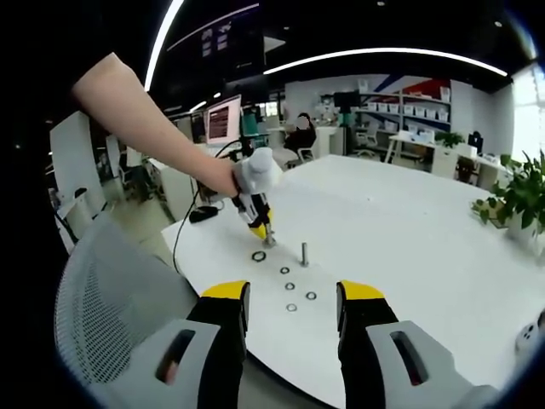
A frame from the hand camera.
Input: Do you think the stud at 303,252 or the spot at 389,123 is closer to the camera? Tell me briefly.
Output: The stud at 303,252 is in front.
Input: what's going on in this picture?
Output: someone's arm is reaching over a white table in an office, with small metal rings and bolt-like parts on it and a yellow-tipped gripper in the foreground.
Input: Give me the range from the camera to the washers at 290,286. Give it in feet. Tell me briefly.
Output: Its depth is about 1.0ft.
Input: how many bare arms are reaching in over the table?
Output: there's just one arm reaching in.
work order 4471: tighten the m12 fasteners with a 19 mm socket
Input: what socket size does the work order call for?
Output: it calls for a 19 mm socket.
